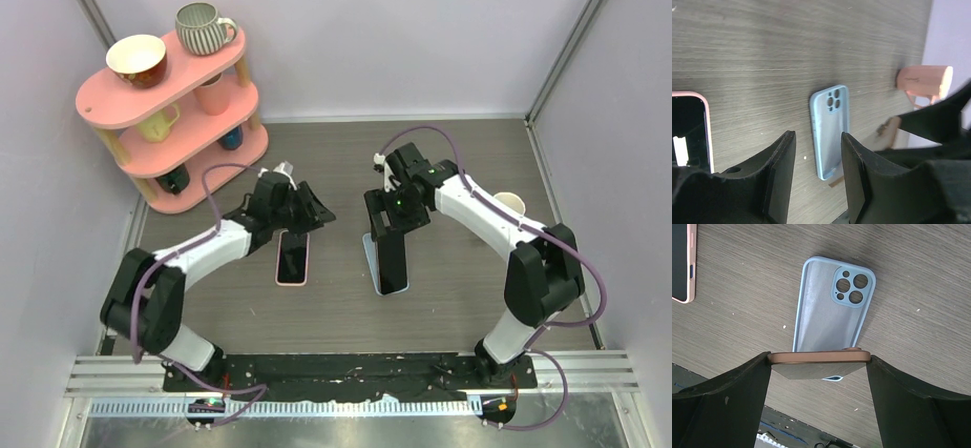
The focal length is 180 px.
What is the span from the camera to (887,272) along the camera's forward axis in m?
0.20

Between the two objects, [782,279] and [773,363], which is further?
[782,279]

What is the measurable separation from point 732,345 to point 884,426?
10.61 inches

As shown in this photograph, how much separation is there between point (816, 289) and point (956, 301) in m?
0.15

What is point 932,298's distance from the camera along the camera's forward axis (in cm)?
20.0

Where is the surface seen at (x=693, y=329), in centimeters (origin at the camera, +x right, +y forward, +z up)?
(-21.4, 30.0, 1.0)

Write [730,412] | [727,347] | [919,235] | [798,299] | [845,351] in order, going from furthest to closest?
[727,347] > [798,299] > [919,235] > [845,351] > [730,412]

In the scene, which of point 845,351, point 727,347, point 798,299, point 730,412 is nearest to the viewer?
point 730,412

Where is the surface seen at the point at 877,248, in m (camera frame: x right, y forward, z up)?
(0.057, 0.187, 0.091)

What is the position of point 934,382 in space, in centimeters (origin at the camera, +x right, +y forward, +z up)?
(15.7, 25.2, -6.5)

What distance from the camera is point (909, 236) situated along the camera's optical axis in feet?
0.58

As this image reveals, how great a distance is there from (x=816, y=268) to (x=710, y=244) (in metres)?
0.14

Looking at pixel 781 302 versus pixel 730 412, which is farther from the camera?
pixel 781 302

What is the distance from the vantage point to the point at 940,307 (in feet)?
0.67

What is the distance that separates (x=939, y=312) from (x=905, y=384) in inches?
6.45

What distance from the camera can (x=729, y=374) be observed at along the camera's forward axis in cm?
9.5

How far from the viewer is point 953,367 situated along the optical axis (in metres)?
0.23

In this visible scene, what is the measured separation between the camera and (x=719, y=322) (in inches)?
11.06

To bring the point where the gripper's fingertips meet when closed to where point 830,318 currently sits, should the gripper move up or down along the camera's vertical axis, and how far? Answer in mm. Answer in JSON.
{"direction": "up", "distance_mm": 40}

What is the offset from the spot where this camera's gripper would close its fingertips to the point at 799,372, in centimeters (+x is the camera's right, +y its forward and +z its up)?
(-1.8, 1.6, -1.5)

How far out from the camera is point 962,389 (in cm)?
24.8

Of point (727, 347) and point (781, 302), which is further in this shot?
point (727, 347)

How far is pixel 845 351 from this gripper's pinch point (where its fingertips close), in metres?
0.03

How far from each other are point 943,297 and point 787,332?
196 millimetres

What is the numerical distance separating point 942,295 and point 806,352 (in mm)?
166

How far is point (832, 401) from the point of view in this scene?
313 mm

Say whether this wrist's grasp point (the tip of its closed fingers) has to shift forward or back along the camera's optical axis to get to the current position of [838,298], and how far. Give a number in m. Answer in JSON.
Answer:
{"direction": "forward", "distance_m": 0.072}
